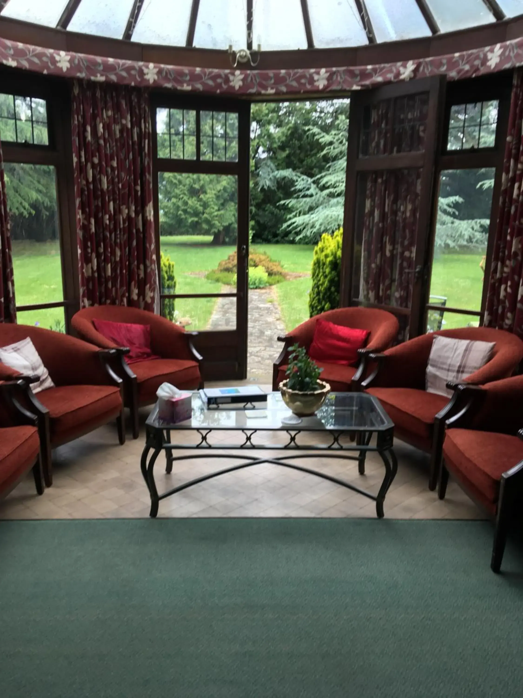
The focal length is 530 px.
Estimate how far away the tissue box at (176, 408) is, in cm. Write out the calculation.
Opposite edges: (158, 408), (191, 408)
Physical size ~ 17.8 cm
Size in pixels = 191 - 158 = 33 px
Depth = focal length * physical size / size in pixels = 530 * 17.8 / 33 = 285.9 cm
